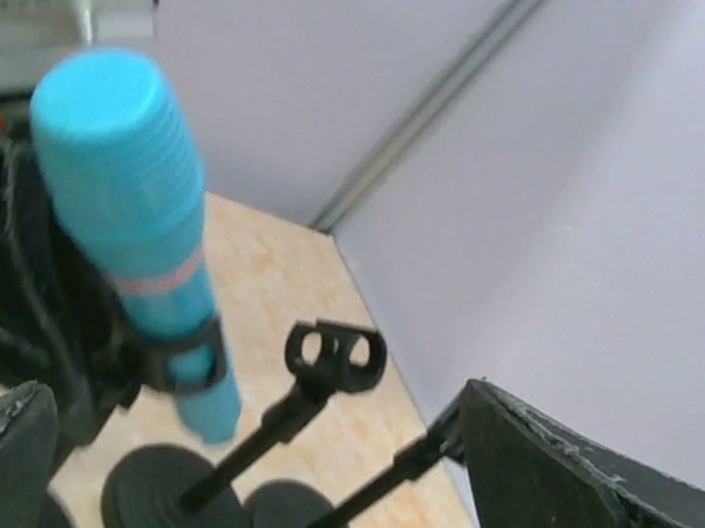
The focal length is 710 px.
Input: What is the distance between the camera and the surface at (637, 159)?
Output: Depth: 0.773 m.
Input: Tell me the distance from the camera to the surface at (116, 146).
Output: The surface at (116, 146) sits about 0.172 m away.
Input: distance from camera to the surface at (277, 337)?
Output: Estimated at 0.738 m.
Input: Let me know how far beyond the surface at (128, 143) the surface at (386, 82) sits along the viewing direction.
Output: Close to 0.744 m.
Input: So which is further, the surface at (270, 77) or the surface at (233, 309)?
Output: The surface at (270, 77) is further.
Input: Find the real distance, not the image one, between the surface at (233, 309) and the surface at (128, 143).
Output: Roughly 0.553 m.
